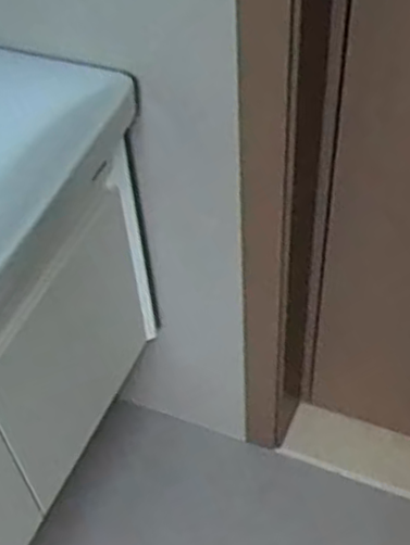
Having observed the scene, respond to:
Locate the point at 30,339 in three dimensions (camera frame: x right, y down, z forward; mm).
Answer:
(-242, 93, 1106)

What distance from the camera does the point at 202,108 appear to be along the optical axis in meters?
1.133

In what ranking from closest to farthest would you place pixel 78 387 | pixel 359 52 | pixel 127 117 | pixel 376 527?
pixel 359 52 → pixel 127 117 → pixel 78 387 → pixel 376 527

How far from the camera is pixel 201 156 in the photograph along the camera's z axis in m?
1.200

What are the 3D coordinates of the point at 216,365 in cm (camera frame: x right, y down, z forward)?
(2.2, 17.4, 149.1)

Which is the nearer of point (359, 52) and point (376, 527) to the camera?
point (359, 52)

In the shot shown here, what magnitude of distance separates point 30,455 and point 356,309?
592 millimetres

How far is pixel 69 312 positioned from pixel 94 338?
0.312 feet

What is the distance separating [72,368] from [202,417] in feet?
1.374

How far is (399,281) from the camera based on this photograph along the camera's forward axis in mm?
1269

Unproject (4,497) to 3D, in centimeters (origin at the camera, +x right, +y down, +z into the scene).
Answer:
(-31.0, 34.9, 120.5)

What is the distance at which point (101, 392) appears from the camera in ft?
4.204

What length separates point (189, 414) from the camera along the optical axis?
60.28 inches

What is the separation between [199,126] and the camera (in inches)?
45.44

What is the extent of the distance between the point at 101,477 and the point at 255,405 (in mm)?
324

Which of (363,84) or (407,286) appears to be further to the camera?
(407,286)

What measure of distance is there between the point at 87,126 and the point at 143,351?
0.528m

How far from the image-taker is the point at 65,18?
1350 millimetres

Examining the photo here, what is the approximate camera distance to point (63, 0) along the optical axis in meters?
1.317

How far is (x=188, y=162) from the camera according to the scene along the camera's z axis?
3.906 feet

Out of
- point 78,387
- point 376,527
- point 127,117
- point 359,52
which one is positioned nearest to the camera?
point 359,52

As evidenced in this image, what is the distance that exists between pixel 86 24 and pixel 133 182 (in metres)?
0.408
